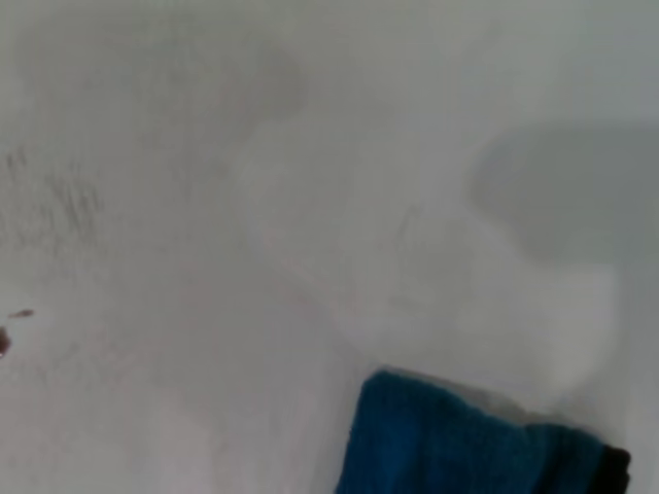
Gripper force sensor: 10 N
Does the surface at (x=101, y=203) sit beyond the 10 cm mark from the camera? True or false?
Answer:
True
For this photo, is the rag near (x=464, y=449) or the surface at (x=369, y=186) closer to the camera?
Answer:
The rag near (x=464, y=449)
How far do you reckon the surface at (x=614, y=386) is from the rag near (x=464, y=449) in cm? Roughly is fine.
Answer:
6 cm
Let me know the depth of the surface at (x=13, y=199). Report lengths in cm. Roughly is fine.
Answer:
24 cm
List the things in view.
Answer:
A blue cloth with a black end, a pale surface with dark smudges, and small reddish-brown marks or bits at the left edge.
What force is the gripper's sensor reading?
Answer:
10 N
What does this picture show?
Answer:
A blue cloth with a black end lies at the bottom of a smudged, pale grey surface with soft shadows on it.
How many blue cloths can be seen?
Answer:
Just one
